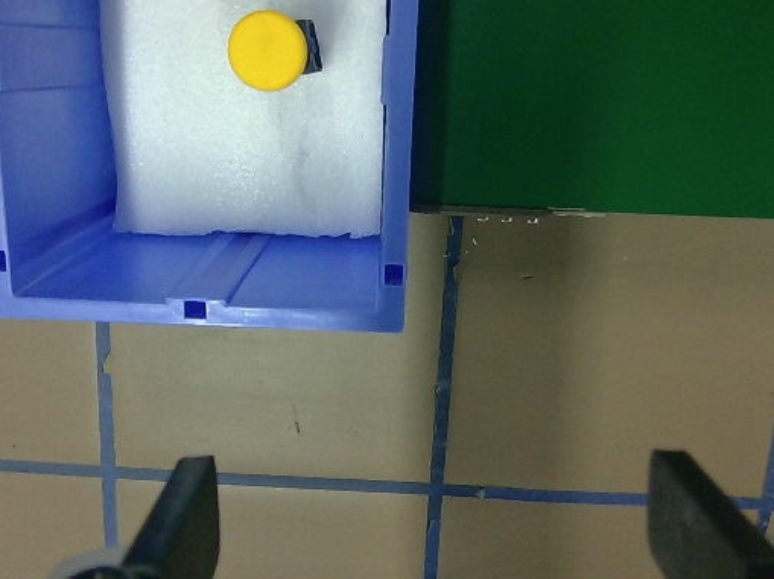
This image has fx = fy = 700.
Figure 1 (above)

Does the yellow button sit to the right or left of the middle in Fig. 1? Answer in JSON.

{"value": "left"}

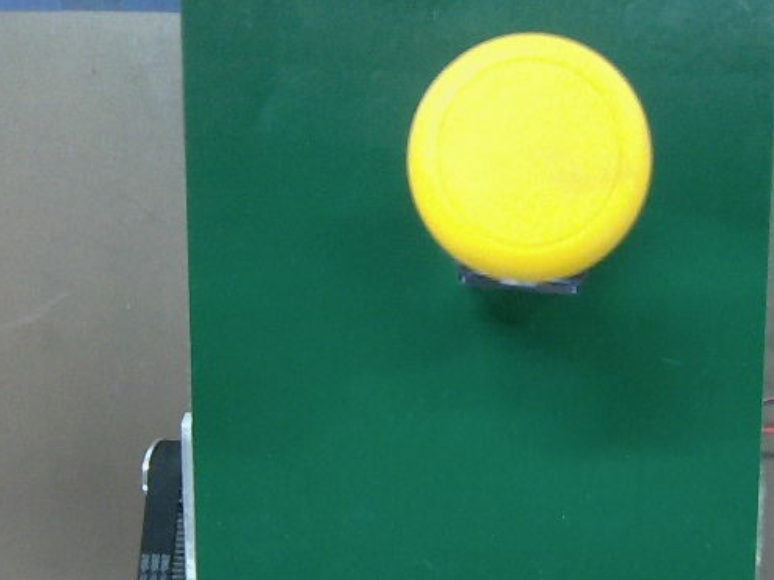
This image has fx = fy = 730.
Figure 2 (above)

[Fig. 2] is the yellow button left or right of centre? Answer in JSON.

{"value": "right"}

